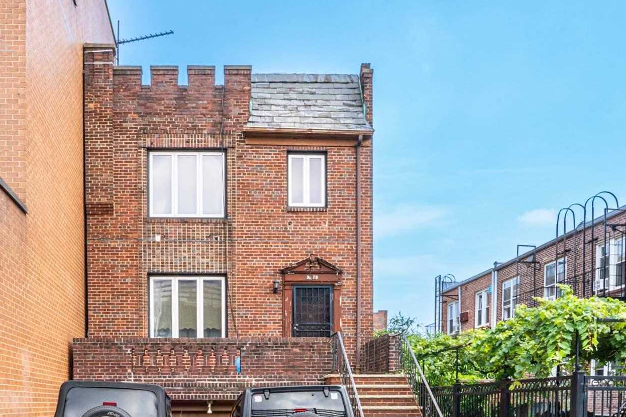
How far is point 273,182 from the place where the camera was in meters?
20.4

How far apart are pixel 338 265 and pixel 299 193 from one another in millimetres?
2075

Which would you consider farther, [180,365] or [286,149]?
[286,149]

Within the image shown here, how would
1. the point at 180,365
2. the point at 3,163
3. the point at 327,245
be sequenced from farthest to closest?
the point at 327,245
the point at 180,365
the point at 3,163

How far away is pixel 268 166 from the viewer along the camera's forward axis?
67.2 ft

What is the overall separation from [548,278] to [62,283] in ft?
74.0

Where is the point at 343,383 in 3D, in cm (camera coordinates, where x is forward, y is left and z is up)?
(1641, -62, -355)

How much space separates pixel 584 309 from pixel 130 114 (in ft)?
38.9

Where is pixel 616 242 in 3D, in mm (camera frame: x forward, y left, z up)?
(27607, -10062, -1141)

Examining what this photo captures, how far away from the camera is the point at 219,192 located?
20.3 meters

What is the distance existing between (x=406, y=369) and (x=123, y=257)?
7371 mm

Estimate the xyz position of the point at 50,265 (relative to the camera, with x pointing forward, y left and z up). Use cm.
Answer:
(1531, 507, -110)

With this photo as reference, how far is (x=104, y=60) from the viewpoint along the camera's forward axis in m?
20.1

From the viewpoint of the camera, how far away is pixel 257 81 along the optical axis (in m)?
21.5

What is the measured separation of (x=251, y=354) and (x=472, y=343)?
4.92 meters

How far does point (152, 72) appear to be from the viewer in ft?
67.0

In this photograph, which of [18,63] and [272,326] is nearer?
[18,63]

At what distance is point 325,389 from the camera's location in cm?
1109

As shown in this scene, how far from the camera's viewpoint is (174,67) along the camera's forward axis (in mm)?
20451

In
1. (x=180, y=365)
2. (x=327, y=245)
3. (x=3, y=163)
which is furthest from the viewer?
(x=327, y=245)

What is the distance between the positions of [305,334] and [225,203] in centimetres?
384

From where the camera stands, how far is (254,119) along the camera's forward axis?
67.4 ft

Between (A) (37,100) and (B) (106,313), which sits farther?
(B) (106,313)
